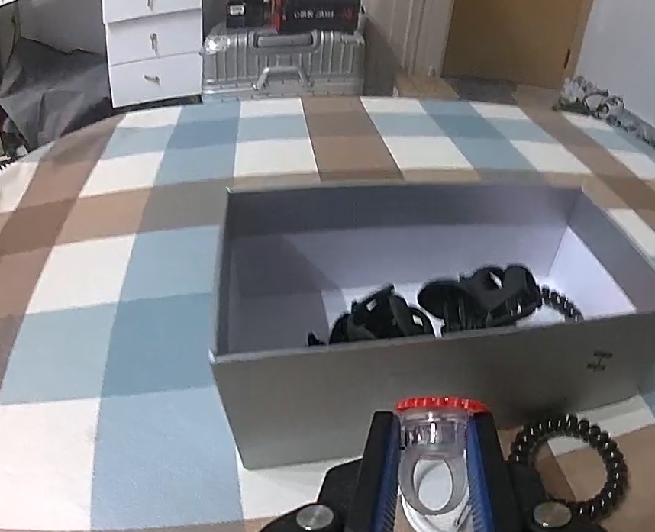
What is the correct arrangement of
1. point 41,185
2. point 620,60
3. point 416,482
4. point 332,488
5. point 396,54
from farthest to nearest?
point 620,60, point 396,54, point 41,185, point 416,482, point 332,488

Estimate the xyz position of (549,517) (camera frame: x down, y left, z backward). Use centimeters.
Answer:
(4.5, -3.8, -6.9)

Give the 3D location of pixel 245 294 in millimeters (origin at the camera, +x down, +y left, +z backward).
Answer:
(13, 41, -233)

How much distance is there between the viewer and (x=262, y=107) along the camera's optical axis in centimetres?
46.6

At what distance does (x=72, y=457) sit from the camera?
0.17 meters

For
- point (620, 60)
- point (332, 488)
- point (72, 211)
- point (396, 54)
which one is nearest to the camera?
point (332, 488)

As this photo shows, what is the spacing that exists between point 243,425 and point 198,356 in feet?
0.24

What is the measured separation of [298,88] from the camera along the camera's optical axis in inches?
51.33

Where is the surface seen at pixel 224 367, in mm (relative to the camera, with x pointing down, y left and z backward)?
(28, 30, -130)

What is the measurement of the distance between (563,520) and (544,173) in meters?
0.36

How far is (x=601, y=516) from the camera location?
5.58 inches

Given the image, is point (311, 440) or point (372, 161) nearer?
point (311, 440)

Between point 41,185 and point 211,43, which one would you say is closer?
point 41,185

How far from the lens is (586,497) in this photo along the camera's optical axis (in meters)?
0.15

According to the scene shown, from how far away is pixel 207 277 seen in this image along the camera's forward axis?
0.26m

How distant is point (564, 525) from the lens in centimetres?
6.6

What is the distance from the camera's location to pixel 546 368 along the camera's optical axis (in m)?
0.15

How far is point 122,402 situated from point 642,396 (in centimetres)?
24.9

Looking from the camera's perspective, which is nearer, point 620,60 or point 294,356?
point 294,356

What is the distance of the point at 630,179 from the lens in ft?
1.27

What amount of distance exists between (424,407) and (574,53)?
251.0cm

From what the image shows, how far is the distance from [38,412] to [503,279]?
0.733 ft

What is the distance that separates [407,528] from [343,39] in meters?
1.31
